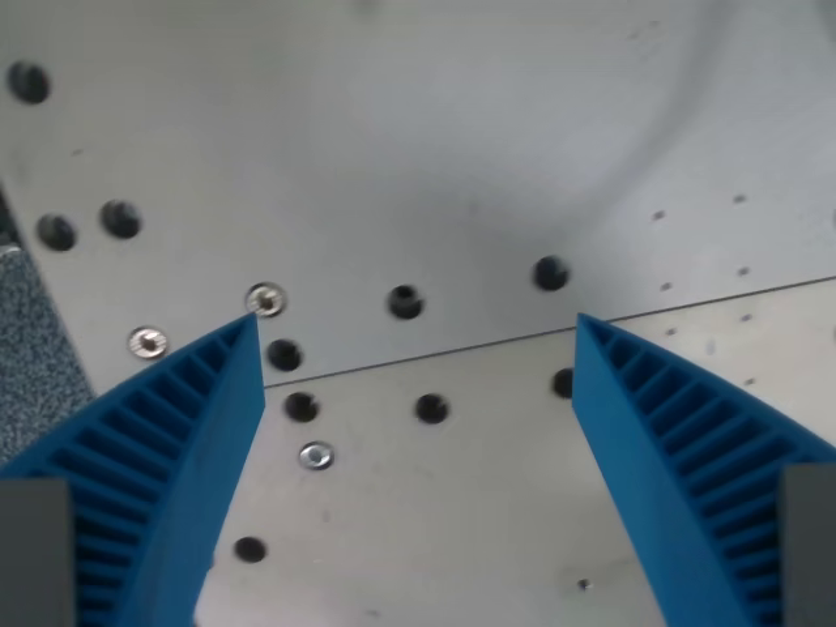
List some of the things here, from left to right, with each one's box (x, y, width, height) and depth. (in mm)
- silver metal screw: [128, 327, 41, 32]; 388 mm
- silver metal screw: [246, 282, 41, 35]; 379 mm
- silver metal screw: [299, 442, 37, 28]; 418 mm

